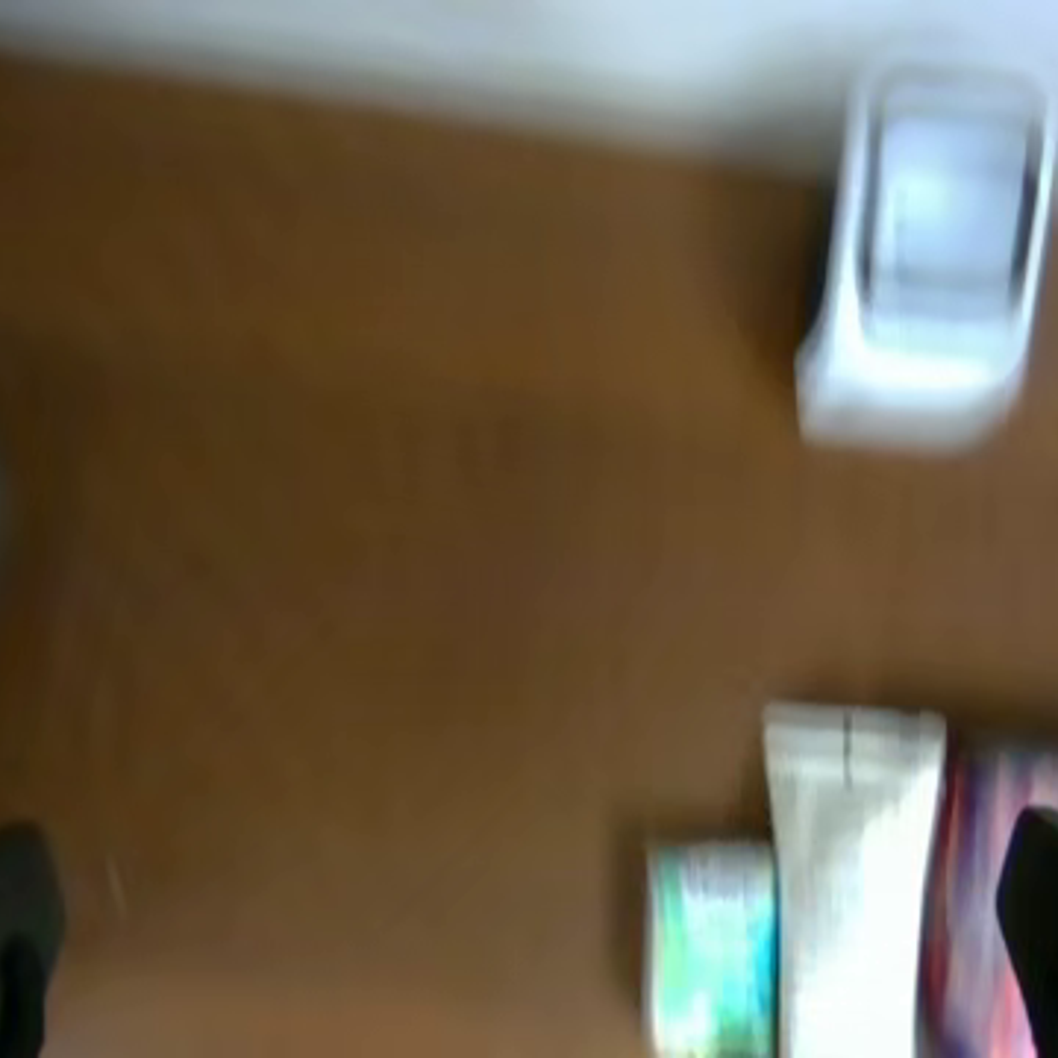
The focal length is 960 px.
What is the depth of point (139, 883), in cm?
40.6
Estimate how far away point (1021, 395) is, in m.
0.463
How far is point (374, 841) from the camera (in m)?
0.414
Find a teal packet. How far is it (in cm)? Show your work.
Position in the image: (706, 880)
Edges: (650, 950), (774, 950)
Size in the image = 774 - 650 = 124 px
Actual size ≈ 5.1 cm
Distance from the camera = focal length · actual size / size in the image = 960 · 5.1 / 124 = 39.5 cm
